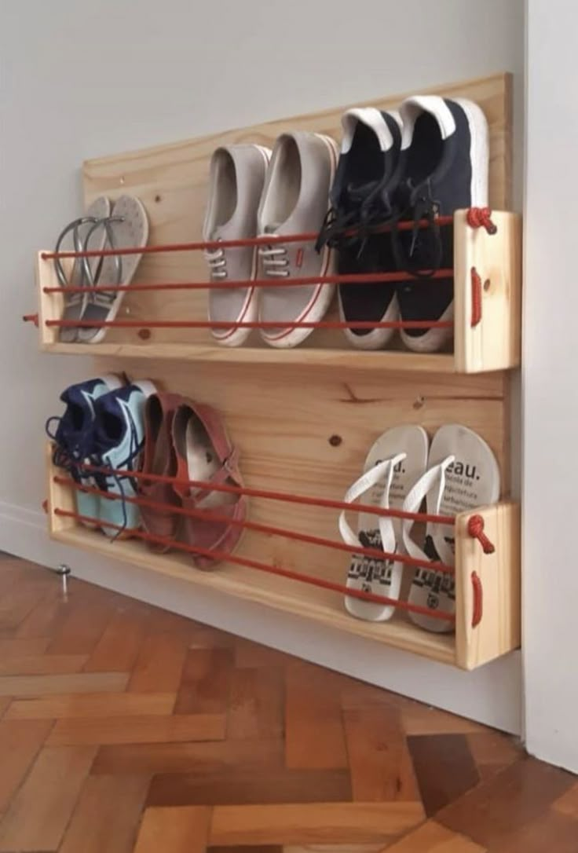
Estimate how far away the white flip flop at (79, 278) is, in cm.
161.7
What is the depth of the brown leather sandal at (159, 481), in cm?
150.4
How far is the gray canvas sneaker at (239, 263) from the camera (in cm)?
132.5
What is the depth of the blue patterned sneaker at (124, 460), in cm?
154.1
